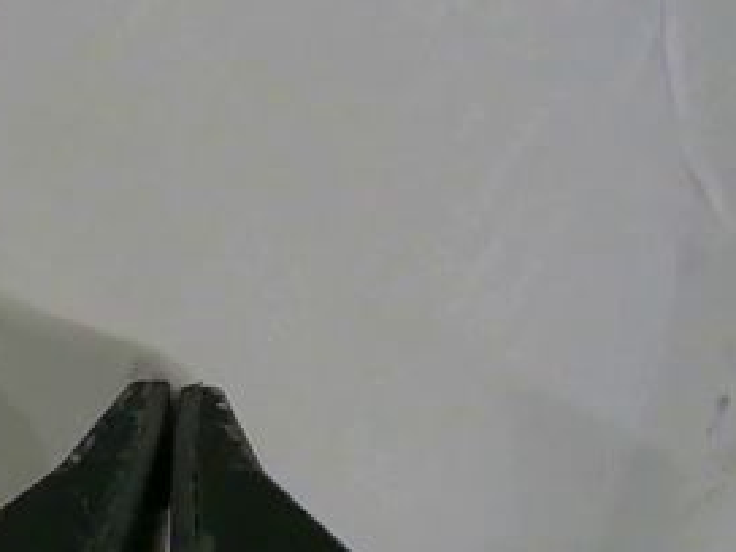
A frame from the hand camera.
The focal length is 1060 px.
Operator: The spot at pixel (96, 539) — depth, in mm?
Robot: 88 mm
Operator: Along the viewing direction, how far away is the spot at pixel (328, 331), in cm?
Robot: 37.8 cm
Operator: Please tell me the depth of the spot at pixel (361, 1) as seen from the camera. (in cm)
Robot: 39.5 cm
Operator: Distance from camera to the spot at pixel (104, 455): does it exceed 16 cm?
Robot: no
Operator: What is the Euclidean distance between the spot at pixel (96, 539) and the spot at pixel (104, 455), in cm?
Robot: 2.3 cm
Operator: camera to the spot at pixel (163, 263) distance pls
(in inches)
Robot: 13.0 in
